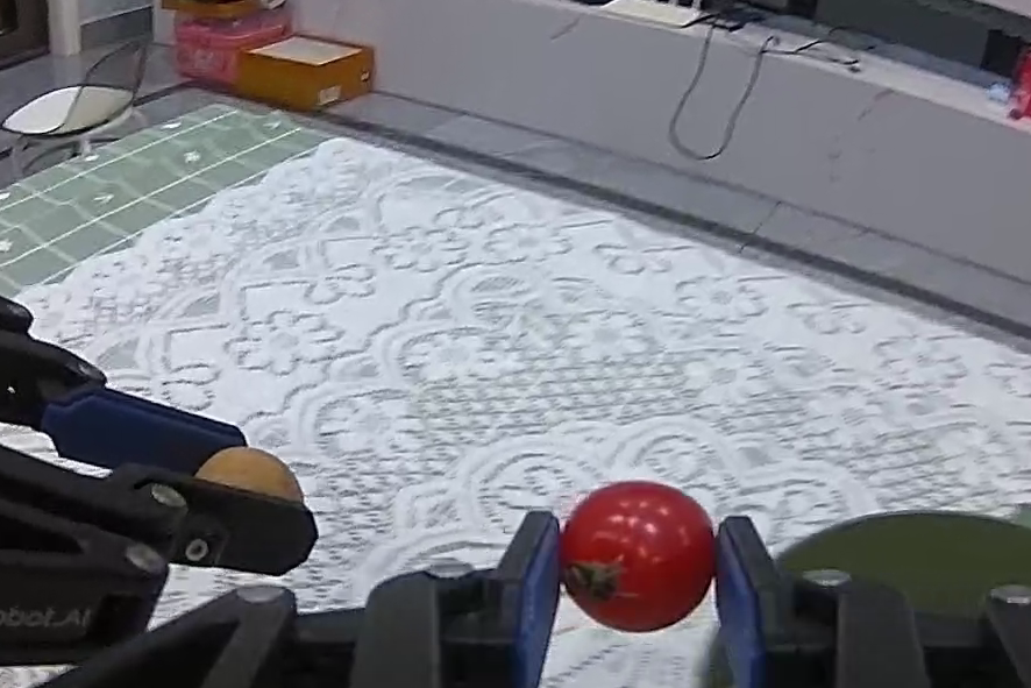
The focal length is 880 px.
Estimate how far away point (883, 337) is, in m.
0.57
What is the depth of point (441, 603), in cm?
9.5
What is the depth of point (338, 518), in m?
0.37
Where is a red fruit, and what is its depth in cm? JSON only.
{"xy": [638, 554], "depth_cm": 13.7}
